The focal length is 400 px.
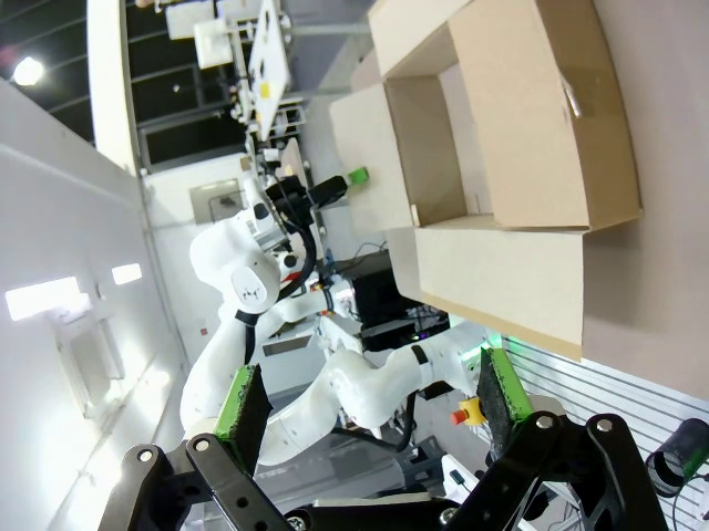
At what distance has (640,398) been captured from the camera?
53.7cm

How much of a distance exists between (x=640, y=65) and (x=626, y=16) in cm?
5.4

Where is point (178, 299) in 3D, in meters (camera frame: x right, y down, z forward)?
(-2.316, 0.310, 4.998)

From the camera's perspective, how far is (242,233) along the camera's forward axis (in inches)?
26.39

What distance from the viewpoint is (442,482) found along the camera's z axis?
3386 millimetres

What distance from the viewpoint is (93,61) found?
12.511ft

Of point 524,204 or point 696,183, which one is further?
point 524,204

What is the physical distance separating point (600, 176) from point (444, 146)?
1.161 ft

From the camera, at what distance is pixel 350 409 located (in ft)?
2.77

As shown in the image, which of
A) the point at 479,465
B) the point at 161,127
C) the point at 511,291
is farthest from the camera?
the point at 161,127

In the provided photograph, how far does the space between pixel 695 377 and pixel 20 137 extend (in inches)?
119.57

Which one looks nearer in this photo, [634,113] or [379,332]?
[634,113]

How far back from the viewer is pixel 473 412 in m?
1.01

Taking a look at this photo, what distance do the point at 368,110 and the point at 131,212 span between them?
4420mm

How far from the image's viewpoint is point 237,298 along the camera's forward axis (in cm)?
71.1

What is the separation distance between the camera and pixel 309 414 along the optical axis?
32.36 inches

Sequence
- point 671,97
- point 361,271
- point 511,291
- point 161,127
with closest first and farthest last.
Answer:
point 671,97, point 511,291, point 361,271, point 161,127

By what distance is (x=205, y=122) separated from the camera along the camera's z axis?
514.0 cm

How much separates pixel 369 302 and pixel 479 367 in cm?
113.8

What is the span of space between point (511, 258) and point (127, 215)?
451.7cm

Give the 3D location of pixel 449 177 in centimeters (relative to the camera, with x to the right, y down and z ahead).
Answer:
(15.6, -16.3, 64.5)

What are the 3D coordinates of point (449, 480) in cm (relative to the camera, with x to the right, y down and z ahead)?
(28.8, 62.4, 110.2)

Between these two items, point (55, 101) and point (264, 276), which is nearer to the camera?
point (264, 276)
